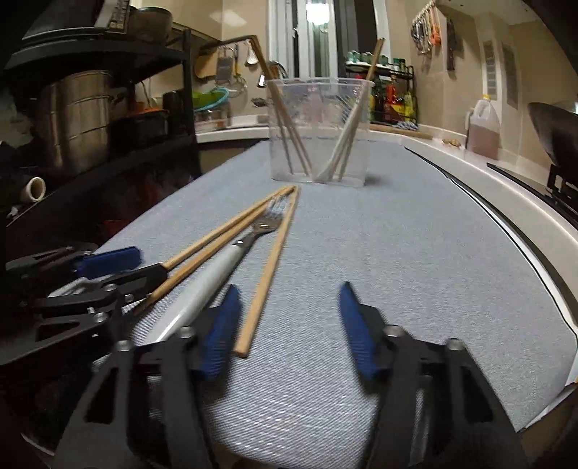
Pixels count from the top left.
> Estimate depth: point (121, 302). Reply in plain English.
Point (121, 302) sits about 9.2 cm away.
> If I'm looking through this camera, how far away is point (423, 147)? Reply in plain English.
47.2 cm.
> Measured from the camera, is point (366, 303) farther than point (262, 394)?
yep
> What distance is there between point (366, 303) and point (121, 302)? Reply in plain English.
Straight line: 14.1 cm.
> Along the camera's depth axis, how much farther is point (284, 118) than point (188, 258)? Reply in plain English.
Point (284, 118) sits 12.2 cm further back.
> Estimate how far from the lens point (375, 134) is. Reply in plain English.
That's 68.3 cm.
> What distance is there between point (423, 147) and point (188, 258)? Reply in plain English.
59.1 cm
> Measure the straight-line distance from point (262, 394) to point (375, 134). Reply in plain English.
Somewhere around 80.6 cm.
